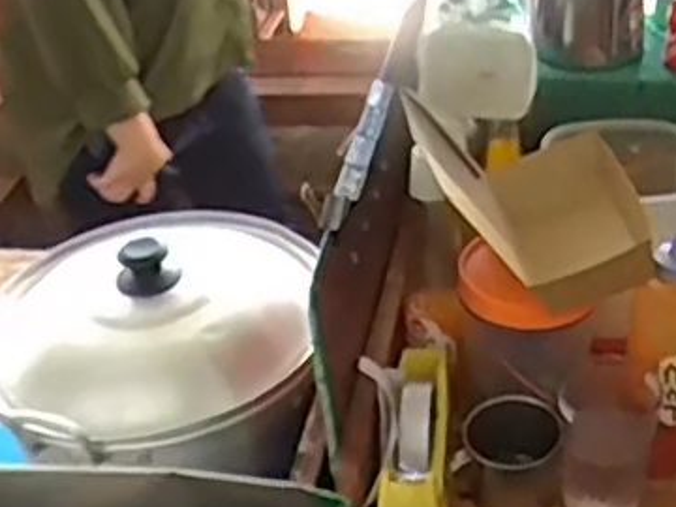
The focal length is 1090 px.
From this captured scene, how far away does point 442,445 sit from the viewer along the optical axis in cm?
92.4

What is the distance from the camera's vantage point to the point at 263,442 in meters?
0.970

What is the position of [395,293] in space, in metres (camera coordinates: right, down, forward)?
(0.055, 0.038, 1.033)

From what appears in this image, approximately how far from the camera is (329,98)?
281.5 cm

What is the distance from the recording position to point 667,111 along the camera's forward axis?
3.857ft

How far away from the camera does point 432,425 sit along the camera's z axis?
3.051 feet

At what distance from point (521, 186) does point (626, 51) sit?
272 mm

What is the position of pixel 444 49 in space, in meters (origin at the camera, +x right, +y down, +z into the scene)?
(0.092, -0.176, 0.939)

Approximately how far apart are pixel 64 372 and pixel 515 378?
38.3 centimetres

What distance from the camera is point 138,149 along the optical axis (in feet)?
5.967

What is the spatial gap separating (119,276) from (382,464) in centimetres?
30.0

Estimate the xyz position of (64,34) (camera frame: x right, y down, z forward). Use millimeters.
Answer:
(-396, -322, 1678)

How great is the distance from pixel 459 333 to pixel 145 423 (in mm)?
290

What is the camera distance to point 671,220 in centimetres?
101.3

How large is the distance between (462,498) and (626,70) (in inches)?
21.77

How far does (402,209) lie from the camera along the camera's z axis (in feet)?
3.357

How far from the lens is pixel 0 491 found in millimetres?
806
